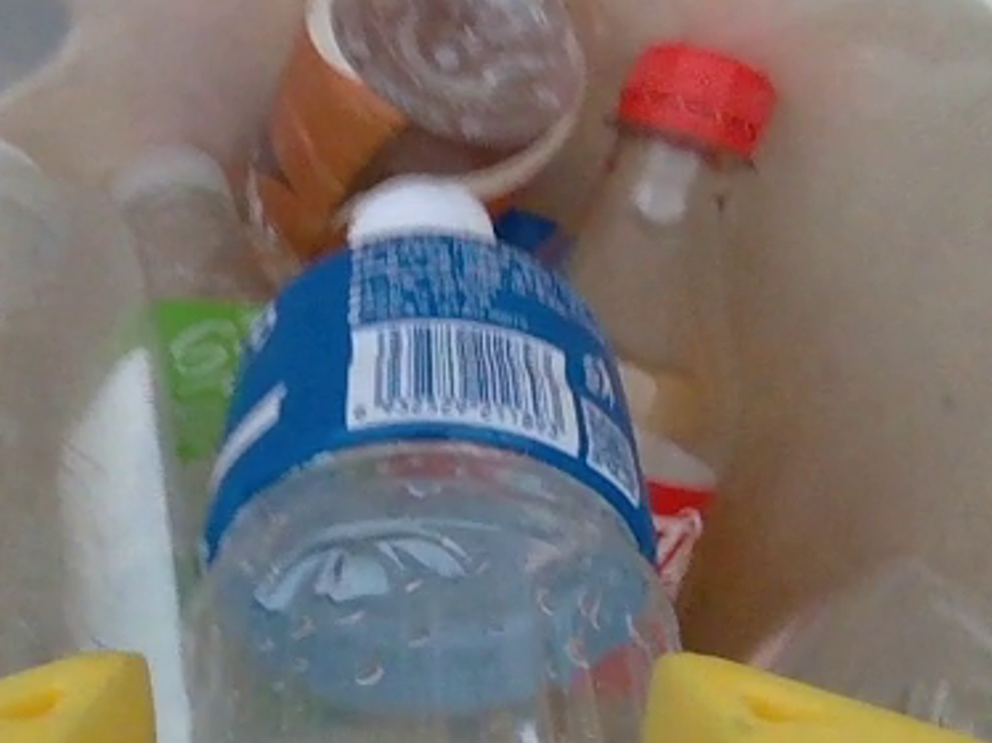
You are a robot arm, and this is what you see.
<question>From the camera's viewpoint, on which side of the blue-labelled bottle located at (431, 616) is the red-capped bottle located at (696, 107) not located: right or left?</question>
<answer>Left</answer>
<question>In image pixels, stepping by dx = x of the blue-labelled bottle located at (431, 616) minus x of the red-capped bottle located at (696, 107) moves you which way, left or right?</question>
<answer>Left</answer>
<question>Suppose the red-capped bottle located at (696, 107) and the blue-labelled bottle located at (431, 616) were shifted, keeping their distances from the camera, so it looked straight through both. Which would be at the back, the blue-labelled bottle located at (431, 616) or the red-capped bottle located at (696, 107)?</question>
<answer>The red-capped bottle</answer>
